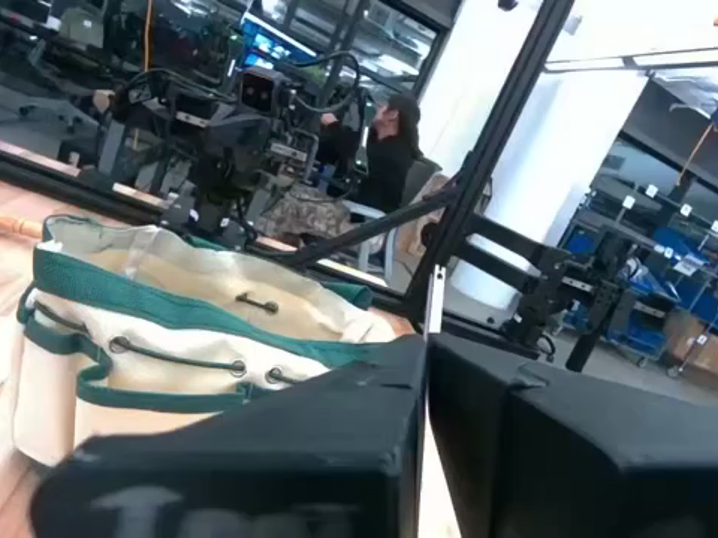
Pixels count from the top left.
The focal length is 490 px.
how far away is the spot at pixel (228, 338) from the camera in this shot Roughly 0.246 meters.
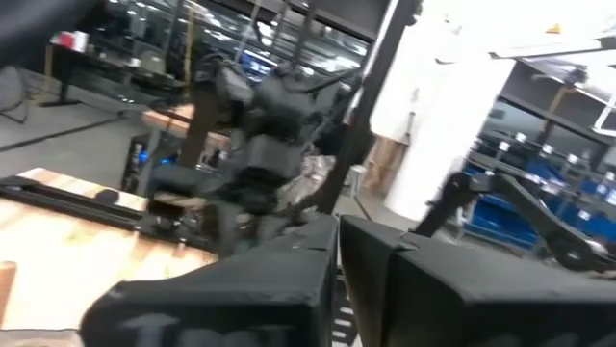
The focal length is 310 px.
how far away is the spot at pixel (108, 59) from the camera in this shot Roughly 4.012 meters.
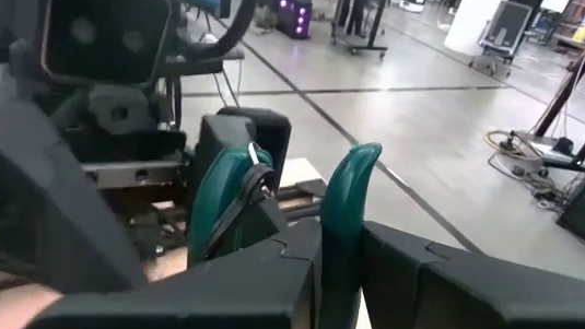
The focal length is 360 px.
how far away is the spot at pixel (361, 124) from the camera in this shot Roughly 3.128 meters.
